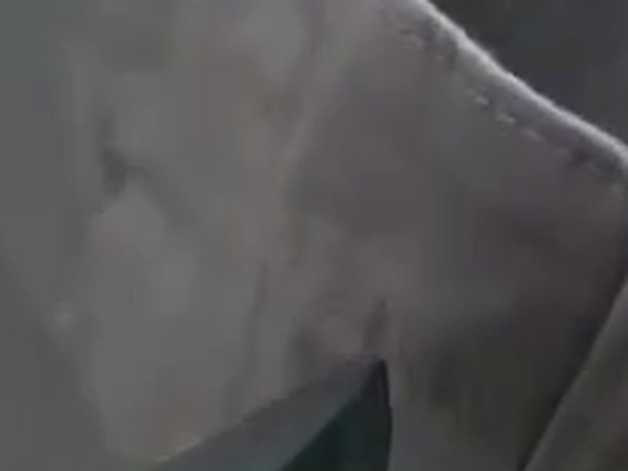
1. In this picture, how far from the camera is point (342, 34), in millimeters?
111 millimeters
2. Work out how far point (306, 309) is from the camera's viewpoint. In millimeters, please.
124 millimeters
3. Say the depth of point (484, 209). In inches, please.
4.1 inches
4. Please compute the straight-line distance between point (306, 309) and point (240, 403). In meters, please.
0.021 meters
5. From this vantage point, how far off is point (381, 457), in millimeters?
106 millimeters
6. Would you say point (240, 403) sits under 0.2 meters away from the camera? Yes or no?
Yes
